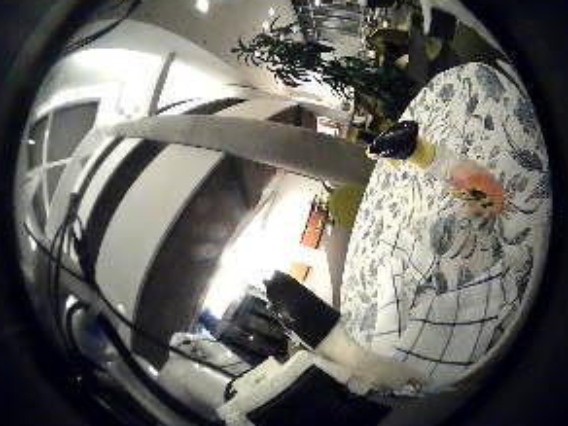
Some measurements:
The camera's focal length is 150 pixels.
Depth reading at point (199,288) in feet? 7.9 ft
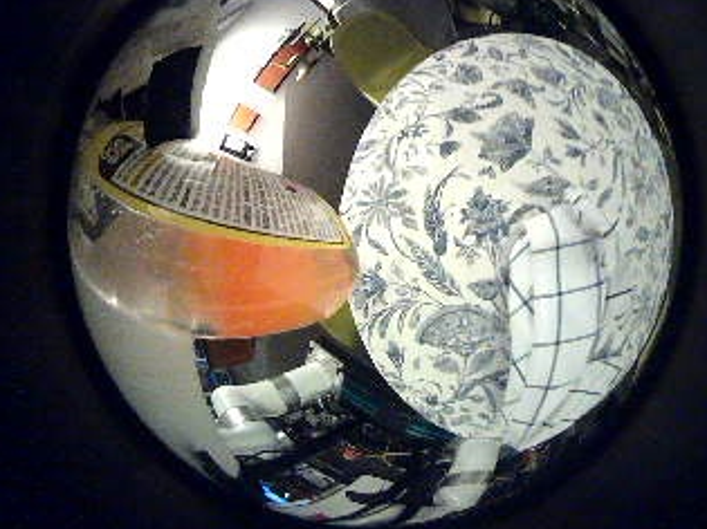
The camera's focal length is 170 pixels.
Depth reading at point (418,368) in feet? 0.8 ft
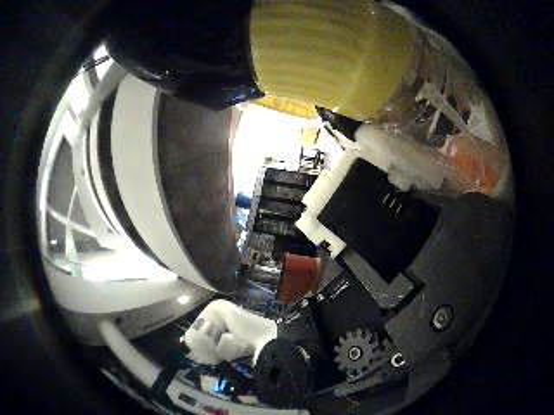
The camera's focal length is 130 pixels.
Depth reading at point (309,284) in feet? 8.4 ft
